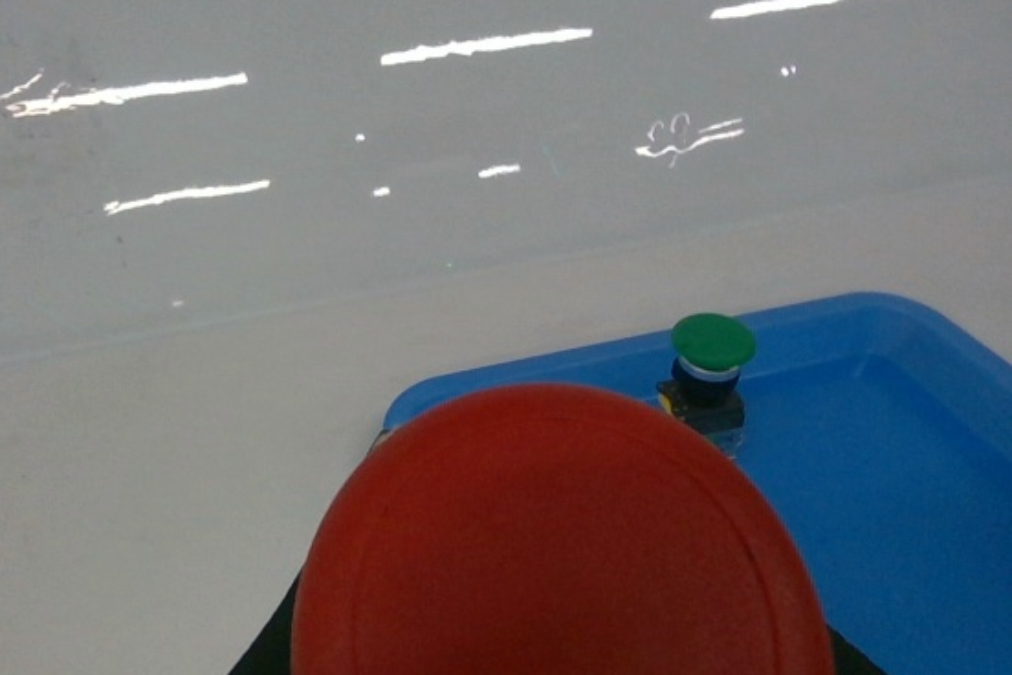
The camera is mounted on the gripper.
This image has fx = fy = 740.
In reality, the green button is 0.038 metres wide.
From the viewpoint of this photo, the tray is 0.405 metres away.
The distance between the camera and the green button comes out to 0.342 metres.
